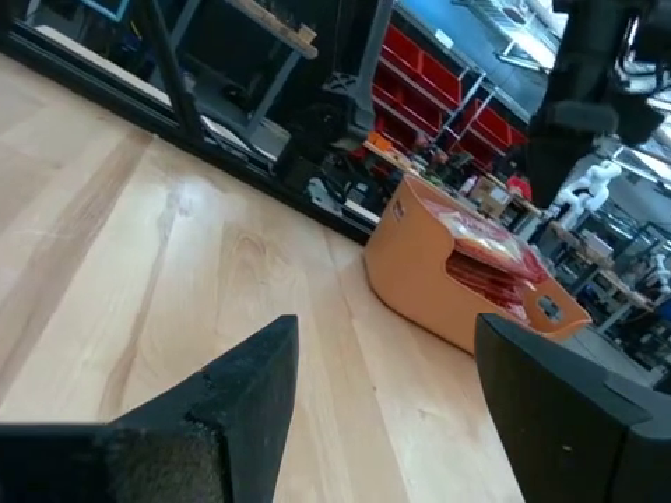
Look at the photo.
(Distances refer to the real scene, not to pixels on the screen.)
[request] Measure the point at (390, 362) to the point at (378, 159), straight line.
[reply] 102.9 in
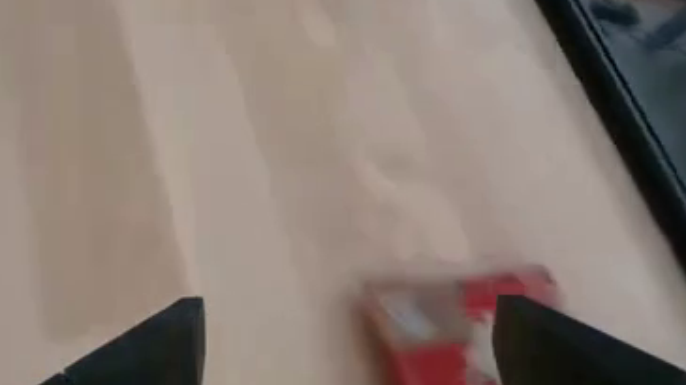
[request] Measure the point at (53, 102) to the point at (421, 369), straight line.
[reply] 6.3 in
